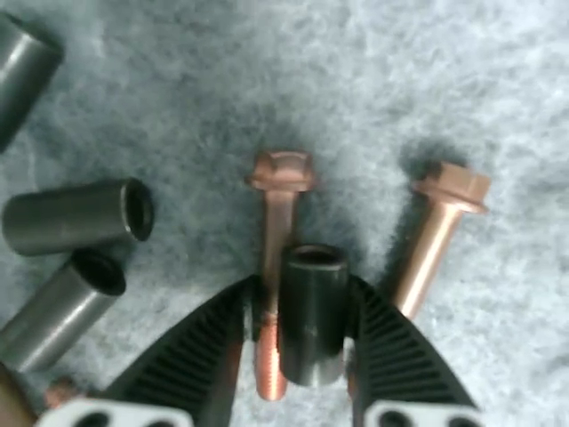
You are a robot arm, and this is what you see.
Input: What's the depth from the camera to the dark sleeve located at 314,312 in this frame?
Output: It's roughly 9.7 cm from the lens.
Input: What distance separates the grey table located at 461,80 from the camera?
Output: Maybe 10.5 cm.
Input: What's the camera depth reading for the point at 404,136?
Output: Estimated at 10.8 cm.
